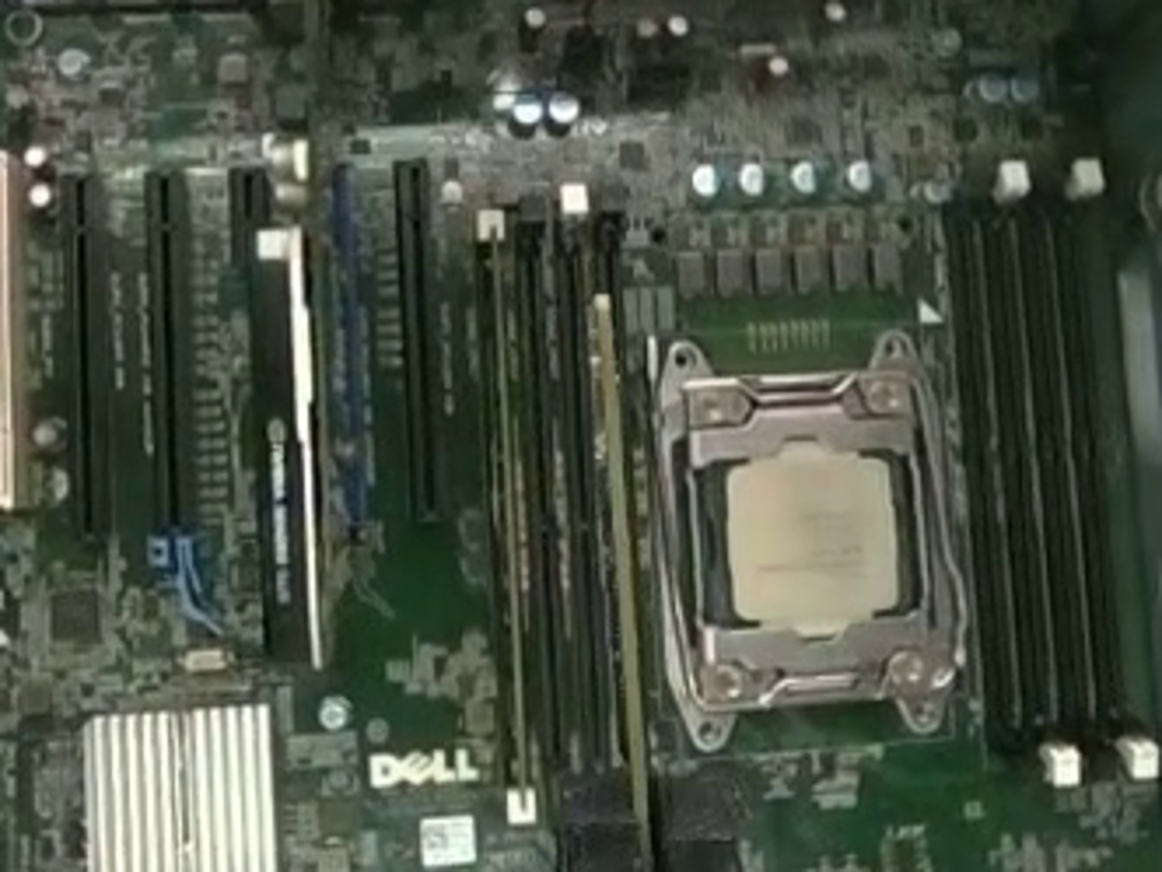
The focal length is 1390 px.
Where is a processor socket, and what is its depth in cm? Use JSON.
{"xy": [810, 579], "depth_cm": 34.9}
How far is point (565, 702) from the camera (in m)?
0.345
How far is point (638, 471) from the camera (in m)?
0.353
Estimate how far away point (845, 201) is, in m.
0.368
